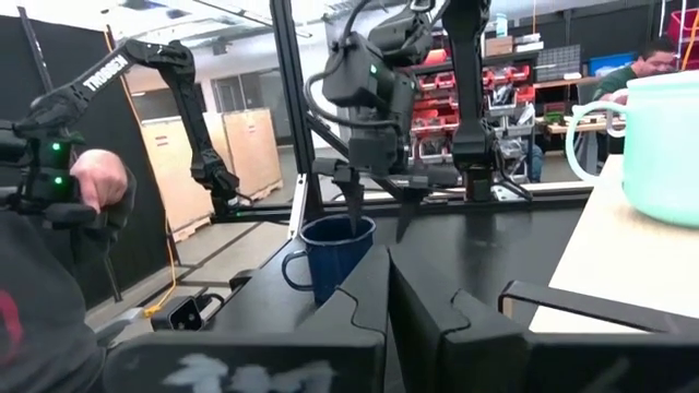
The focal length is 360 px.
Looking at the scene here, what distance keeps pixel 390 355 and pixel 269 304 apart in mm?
189

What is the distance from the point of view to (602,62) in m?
3.276

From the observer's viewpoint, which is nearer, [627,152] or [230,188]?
[627,152]

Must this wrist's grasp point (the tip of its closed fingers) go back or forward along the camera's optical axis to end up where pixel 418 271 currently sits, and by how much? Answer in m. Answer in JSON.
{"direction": "back", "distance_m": 0.026}

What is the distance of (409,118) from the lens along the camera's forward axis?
44.4cm

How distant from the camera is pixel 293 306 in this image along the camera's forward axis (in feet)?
1.508

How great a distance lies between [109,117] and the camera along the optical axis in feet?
8.079

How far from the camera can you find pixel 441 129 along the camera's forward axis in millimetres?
2057

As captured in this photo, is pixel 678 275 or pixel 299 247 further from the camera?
pixel 299 247

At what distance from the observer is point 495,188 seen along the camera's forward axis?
708 mm

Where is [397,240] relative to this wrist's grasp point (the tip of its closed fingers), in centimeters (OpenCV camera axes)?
(6.5, 5.3, 47.8)

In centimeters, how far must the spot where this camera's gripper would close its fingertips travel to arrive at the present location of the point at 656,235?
21.1

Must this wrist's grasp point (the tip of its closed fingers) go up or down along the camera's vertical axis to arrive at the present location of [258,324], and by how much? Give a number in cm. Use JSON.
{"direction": "down", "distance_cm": 13.8}

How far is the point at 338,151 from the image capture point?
0.733 meters

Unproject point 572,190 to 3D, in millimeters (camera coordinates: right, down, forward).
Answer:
(433, -14, 684)

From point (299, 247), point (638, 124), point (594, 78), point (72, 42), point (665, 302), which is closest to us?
point (665, 302)

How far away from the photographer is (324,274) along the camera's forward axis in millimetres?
439

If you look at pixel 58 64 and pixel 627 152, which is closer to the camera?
pixel 627 152

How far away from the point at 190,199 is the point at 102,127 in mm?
938

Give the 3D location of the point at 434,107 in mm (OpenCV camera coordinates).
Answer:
(496, -543, 2116)

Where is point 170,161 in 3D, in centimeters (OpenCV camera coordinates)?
(-154.4, -31.3, 299.1)

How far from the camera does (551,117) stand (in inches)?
83.05

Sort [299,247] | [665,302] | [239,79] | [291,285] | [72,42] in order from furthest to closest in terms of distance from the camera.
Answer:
[239,79]
[72,42]
[299,247]
[291,285]
[665,302]

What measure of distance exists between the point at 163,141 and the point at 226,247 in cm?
104.0

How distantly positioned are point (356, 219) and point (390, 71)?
192mm

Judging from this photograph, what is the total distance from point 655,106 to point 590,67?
3942 mm

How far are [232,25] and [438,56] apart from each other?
345.4cm
